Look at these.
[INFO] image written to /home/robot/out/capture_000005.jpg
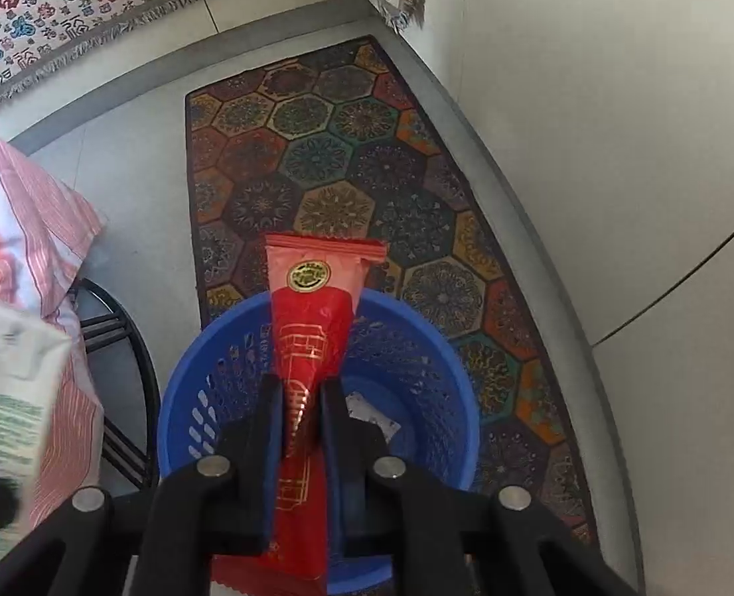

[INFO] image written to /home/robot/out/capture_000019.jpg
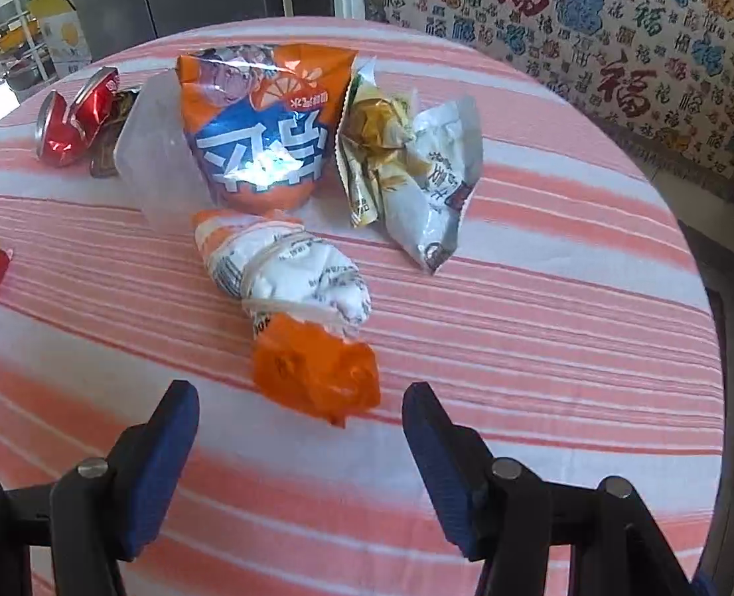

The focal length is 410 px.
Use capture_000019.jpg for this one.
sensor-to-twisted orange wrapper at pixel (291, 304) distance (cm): 13.5
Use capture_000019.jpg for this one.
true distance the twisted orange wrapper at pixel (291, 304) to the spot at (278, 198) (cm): 7.5
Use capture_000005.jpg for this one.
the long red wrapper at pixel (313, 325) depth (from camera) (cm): 10.9
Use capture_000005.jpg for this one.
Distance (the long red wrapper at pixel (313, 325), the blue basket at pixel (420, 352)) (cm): 23.9
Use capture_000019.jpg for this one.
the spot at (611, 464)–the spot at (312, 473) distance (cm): 12.2
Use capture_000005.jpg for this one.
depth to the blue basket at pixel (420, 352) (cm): 33.8
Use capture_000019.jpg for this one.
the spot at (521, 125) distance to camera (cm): 26.7
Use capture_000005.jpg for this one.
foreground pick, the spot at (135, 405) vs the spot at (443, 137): spot at (135, 405)
